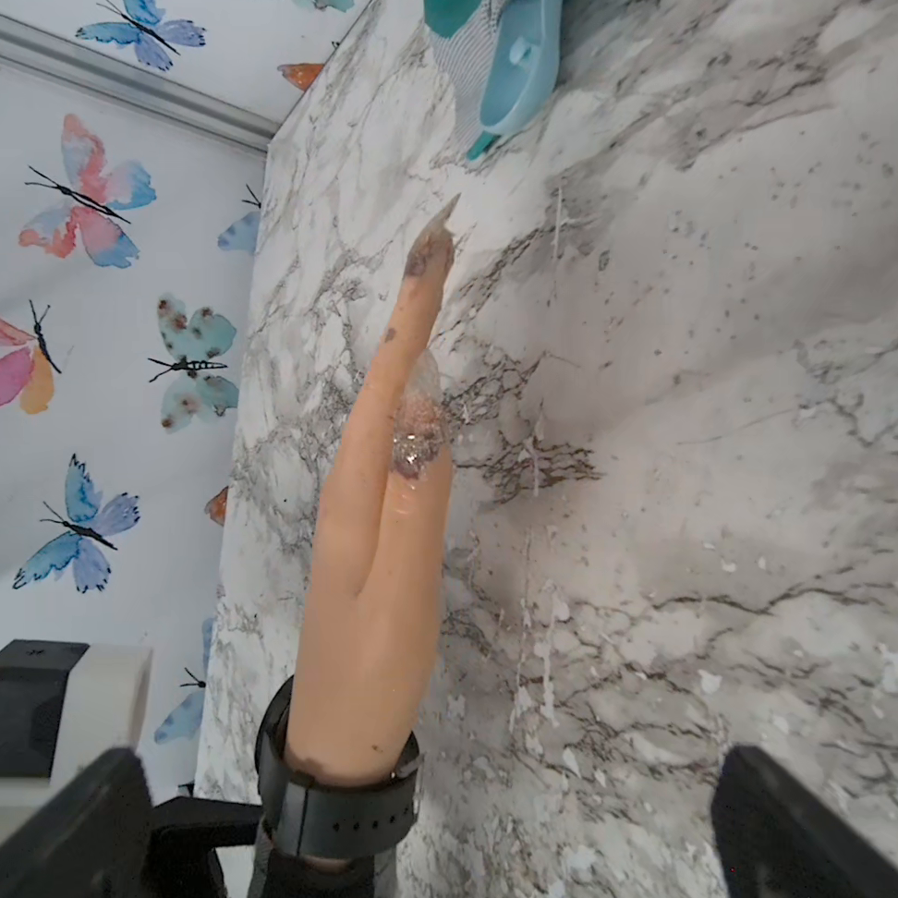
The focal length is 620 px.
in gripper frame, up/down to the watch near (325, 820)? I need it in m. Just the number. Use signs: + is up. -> -0.091
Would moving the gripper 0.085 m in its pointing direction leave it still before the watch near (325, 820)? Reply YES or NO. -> NO
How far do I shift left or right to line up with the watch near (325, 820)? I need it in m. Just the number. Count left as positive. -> +0.027
